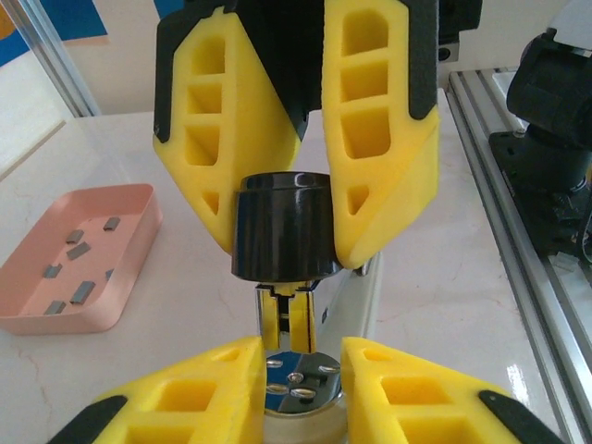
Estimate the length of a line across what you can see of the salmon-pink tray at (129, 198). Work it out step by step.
Actual size ≈ 13.7 cm
Opposite edges: (7, 259), (144, 259)
Apparent size = 144 - 7 = 137 px
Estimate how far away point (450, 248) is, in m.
0.353
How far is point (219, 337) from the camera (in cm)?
32.1
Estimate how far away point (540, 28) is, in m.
0.562
